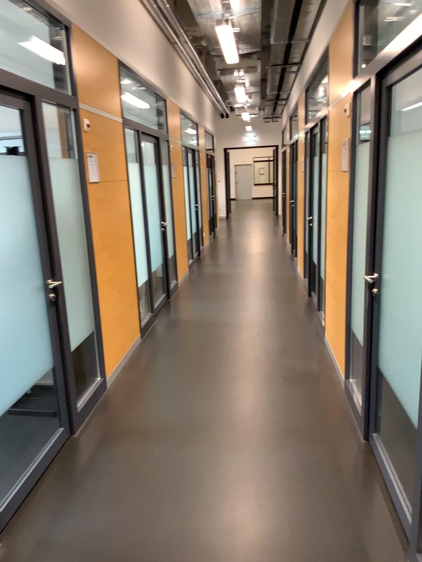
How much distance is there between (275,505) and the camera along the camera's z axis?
89.2 inches

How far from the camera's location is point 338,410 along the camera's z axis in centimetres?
313

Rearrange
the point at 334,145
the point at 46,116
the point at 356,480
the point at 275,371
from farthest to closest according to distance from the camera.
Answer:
the point at 275,371
the point at 334,145
the point at 46,116
the point at 356,480

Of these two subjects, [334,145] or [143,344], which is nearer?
[334,145]

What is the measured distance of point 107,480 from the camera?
2508mm

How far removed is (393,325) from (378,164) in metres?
0.83

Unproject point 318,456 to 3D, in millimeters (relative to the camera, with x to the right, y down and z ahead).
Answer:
(615, 1030, 2639)

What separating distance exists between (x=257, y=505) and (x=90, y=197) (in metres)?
2.36

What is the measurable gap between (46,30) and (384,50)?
8.52 ft

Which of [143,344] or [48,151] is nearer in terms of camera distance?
[48,151]

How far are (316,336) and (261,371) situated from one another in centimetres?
98

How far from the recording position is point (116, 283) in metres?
4.03

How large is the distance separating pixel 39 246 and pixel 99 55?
6.37 feet

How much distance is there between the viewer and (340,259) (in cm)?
327

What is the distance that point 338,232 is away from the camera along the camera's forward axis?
328cm

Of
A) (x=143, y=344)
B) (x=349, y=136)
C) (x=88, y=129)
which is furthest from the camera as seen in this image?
(x=143, y=344)

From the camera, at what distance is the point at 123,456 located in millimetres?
2717

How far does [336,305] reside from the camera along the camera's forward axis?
11.1 ft

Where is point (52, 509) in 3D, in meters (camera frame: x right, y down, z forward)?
(-0.78, 1.16, 2.31)

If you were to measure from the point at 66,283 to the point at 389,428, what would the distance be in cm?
229

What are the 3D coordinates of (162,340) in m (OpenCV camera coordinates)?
(-0.47, 0.65, 4.61)

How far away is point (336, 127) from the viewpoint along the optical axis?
324 centimetres

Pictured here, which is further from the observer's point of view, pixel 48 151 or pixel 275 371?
pixel 275 371
